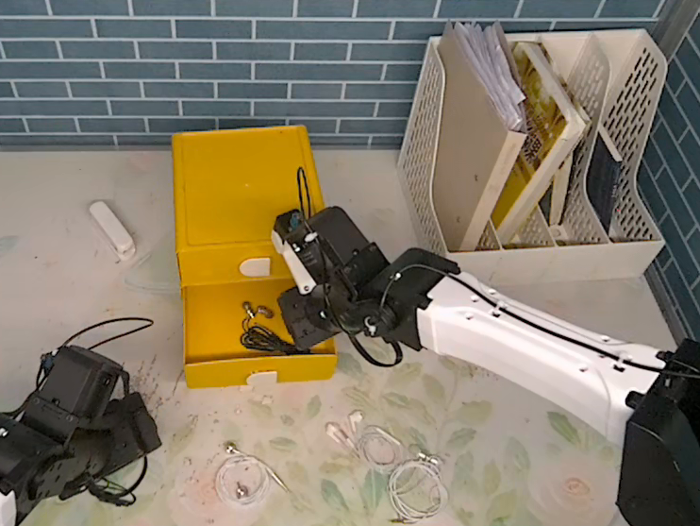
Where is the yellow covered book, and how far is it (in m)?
(553, 128), 0.917 m
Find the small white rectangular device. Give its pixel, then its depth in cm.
(117, 232), 108.4 cm
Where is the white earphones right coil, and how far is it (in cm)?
(416, 489), 85.6 cm
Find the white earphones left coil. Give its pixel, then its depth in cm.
(241, 477), 86.9 cm
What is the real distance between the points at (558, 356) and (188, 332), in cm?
49.2
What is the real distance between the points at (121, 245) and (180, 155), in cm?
22.1
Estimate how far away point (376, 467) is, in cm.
87.4
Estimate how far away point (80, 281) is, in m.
1.058
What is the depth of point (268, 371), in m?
0.837
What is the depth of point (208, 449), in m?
0.896
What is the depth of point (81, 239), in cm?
110.8
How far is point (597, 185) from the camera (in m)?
1.057
